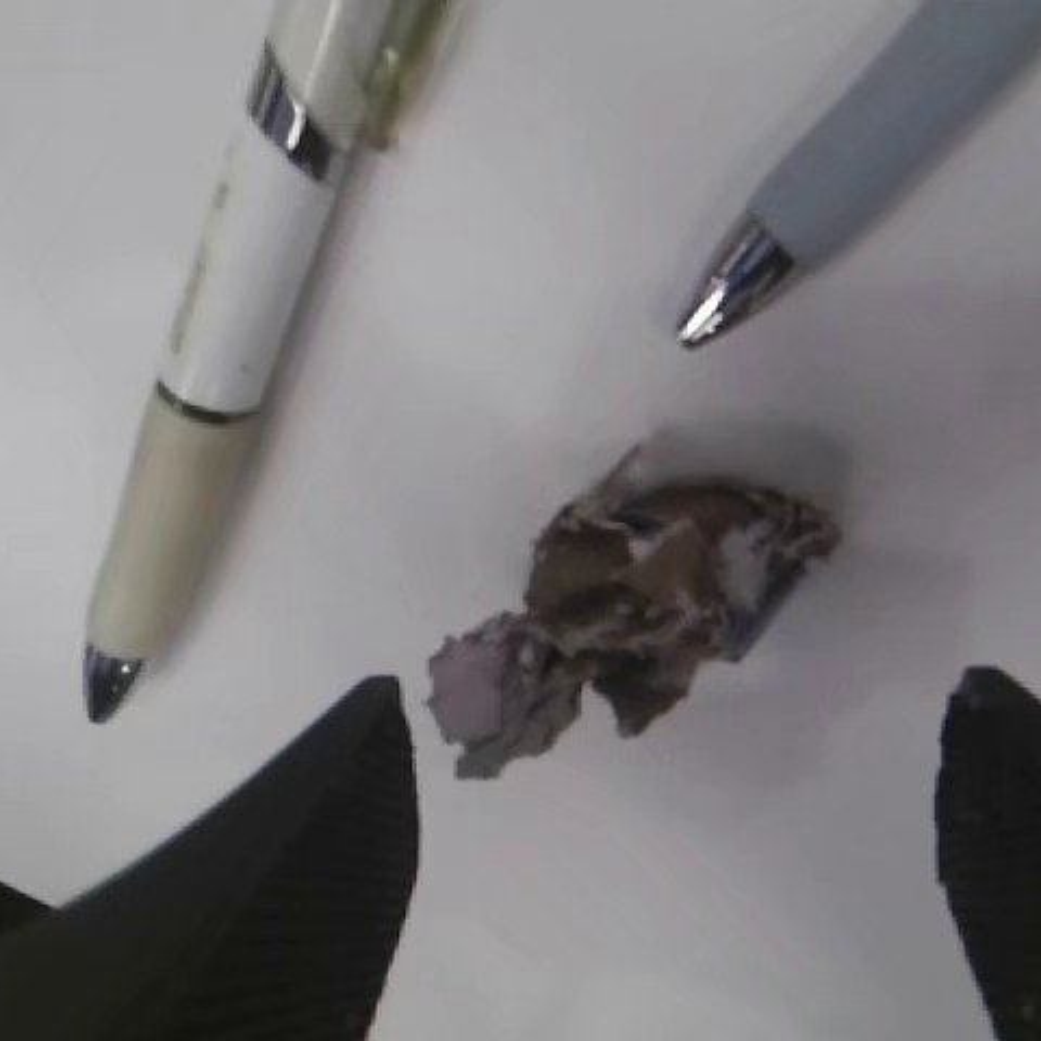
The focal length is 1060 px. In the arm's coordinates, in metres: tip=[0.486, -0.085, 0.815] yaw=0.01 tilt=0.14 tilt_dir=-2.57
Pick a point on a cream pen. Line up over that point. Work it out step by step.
Cream pen: at (233, 326)
Going straight down, the gripper lands at: (674, 684)
Gap right in the image ~ -0.052 m
Gap up in the image ~ 0.038 m
Image right, in the arm's axes = (cos(yaw), sin(yaw)) = (cos(0.01), sin(0.01)) = (1.000, 0.010)
Image up, in the arm's axes = (-sin(yaw), cos(yaw)) = (-0.010, 1.000)
Move = gap right * image right + gap up * image up = -0.052 * (1.000, 0.010) + 0.038 * (-0.010, 1.000) = (-0.052, 0.037) m
New position = tip + move = (0.486, -0.085) + (-0.052, 0.037) = (0.434, -0.048) m
Length of the move = sqrt((-0.052)**2 + 0.037**2) = 0.064 m
Already lined up (within 0.02 m)? 0.064 >= 0.02, so no
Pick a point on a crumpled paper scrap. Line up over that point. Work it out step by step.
Crumpled paper scrap: at (636, 597)
Going straight down, the gripper lands at: (674, 684)
Gap right in the image ~ -0.005 m
Gap up in the image ~ 0.011 m
Image right, in the arm's axes = (cos(yaw), sin(yaw)) = (cos(0.01), sin(0.01)) = (1.000, 0.010)
Image up, in the arm's axes = (-sin(yaw), cos(yaw)) = (-0.010, 1.000)
Move = gap right * image right + gap up * image up = -0.005 * (1.000, 0.010) + 0.011 * (-0.010, 1.000) = (-0.005, 0.011) m
New position = tip + move = (0.486, -0.085) + (-0.005, 0.011) = (0.481, -0.074) m
Length of the move = sqrt((-0.005)**2 + 0.011**2) = 0.012 m
Already lined up (within 0.02 m)? 0.012 < 0.02, so yes
